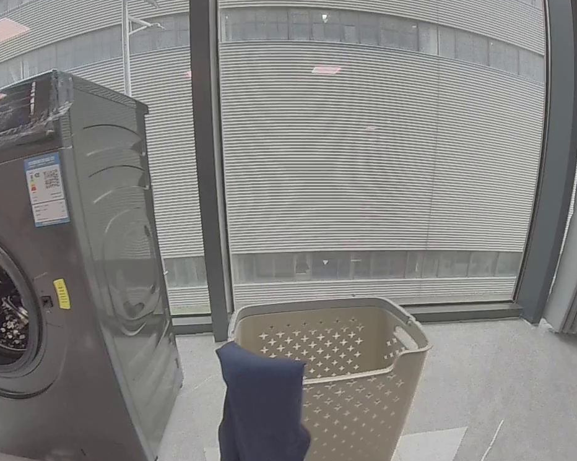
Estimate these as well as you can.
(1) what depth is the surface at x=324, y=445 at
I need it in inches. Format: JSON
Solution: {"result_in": 21.2}
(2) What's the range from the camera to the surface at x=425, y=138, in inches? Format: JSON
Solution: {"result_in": 49.5}
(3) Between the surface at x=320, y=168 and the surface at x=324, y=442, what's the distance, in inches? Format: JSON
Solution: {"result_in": 38.1}
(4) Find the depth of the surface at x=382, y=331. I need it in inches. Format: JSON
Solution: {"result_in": 29.0}
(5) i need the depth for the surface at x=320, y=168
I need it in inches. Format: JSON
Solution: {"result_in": 49.3}
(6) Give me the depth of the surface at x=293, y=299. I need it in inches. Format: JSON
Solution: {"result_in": 53.5}
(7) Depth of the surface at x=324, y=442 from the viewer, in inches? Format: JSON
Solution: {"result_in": 21.0}
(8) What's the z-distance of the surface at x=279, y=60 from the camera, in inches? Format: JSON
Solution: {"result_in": 45.5}
